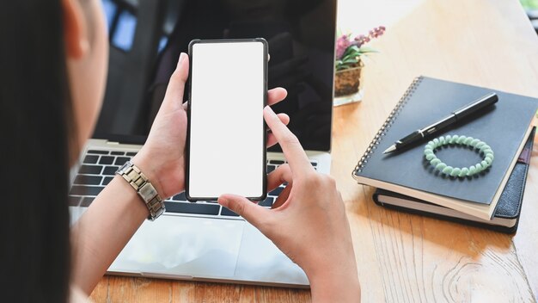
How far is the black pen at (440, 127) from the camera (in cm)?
90.2
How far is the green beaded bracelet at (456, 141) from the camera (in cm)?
84.8
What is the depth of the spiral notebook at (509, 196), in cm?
82.4
